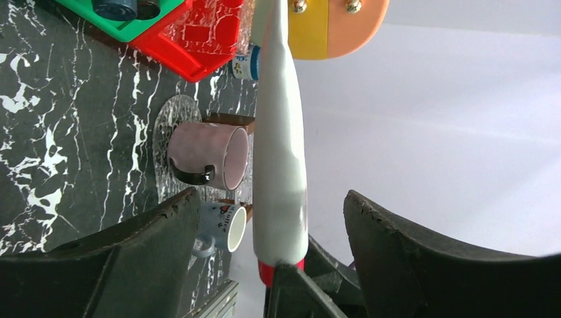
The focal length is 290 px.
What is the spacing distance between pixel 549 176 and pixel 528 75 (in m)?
0.234

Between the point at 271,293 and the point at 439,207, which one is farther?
the point at 439,207

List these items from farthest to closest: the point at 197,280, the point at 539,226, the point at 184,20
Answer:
the point at 539,226 > the point at 197,280 > the point at 184,20

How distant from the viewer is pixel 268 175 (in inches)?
5.19

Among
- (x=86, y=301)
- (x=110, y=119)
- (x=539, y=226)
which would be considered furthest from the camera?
(x=539, y=226)

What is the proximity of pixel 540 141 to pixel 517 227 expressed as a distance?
203 millimetres

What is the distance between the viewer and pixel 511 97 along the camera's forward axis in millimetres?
659

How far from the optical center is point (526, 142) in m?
0.649

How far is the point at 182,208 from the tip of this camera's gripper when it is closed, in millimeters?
46

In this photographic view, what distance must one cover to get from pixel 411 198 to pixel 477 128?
0.226 metres

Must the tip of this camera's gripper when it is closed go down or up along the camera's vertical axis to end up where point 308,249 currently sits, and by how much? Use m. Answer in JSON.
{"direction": "down", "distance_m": 0.040}

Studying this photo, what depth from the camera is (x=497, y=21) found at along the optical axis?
672 mm

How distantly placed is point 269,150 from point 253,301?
0.755 meters

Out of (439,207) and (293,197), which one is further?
(439,207)

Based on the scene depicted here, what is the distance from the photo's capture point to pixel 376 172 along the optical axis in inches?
28.31

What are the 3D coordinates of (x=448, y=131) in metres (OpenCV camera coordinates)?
(0.420, -0.073, 0.689)

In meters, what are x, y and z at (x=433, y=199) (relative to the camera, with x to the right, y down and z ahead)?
(0.384, 0.090, 0.689)

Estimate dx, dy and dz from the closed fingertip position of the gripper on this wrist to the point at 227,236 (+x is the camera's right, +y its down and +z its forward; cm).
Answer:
(-6.4, 8.6, 25.1)

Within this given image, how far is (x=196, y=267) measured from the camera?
1.743 feet

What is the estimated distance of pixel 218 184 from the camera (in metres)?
0.363

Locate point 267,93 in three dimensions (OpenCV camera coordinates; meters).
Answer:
(-0.003, -0.030, 0.126)

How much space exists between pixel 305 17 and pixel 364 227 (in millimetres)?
389

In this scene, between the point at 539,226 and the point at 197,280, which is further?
the point at 539,226

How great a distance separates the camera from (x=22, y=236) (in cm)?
21.8

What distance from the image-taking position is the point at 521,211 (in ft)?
2.113

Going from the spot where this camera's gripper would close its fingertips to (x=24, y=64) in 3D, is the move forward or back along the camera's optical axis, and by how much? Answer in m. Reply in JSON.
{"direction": "forward", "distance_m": 0.051}

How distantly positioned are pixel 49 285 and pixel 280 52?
0.108 m
